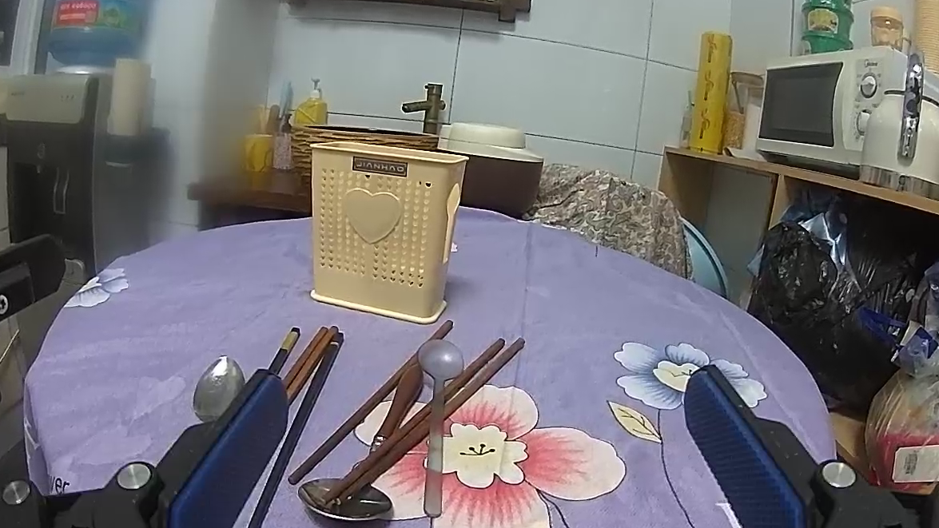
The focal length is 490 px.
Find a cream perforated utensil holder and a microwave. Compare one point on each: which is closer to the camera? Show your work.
Cream perforated utensil holder: pixel (386, 207), depth ≈ 43.6 cm
Microwave: pixel (821, 98), depth ≈ 85.5 cm
Comparison: 43.6 < 85.5
Closer to the camera: cream perforated utensil holder
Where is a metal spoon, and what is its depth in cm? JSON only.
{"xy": [221, 379], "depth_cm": 27.1}
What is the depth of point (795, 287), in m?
0.73
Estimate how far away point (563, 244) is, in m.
0.78
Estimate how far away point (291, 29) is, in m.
1.38
